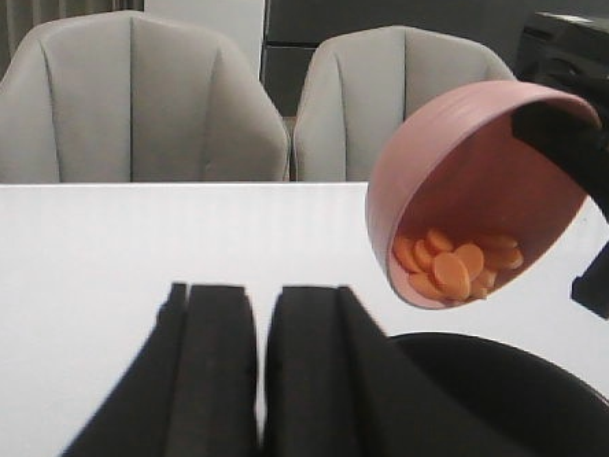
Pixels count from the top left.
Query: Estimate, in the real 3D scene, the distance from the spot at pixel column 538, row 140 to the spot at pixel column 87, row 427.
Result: 0.325 m
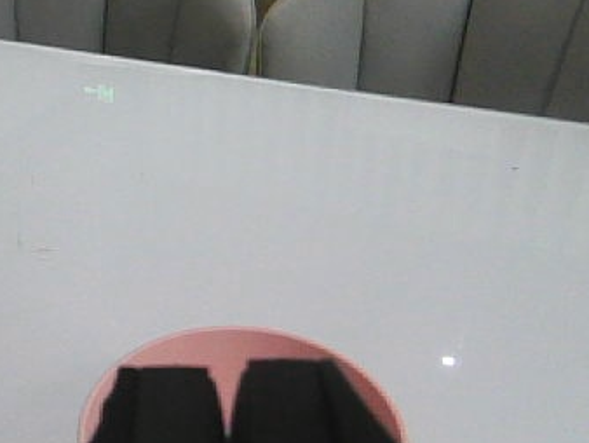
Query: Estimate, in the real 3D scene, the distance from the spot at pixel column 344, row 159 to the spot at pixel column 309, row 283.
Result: 0.200 m
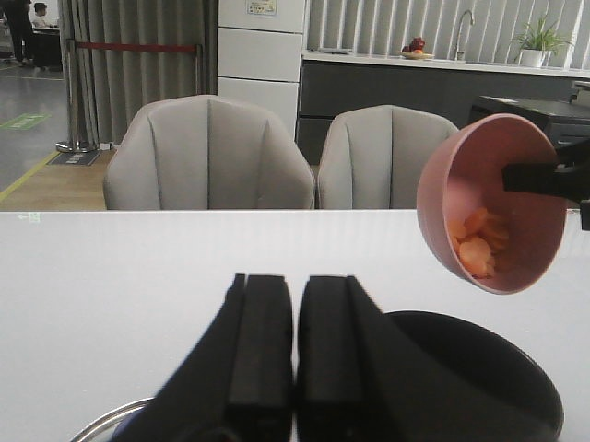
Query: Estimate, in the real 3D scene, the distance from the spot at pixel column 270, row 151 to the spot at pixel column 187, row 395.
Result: 1.071 m
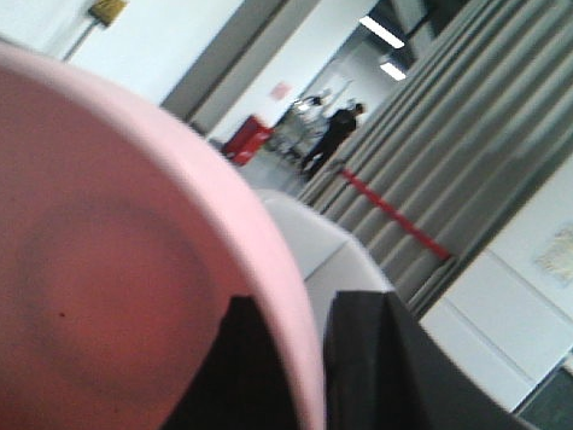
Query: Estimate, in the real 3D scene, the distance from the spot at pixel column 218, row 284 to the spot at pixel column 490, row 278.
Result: 2.162 m
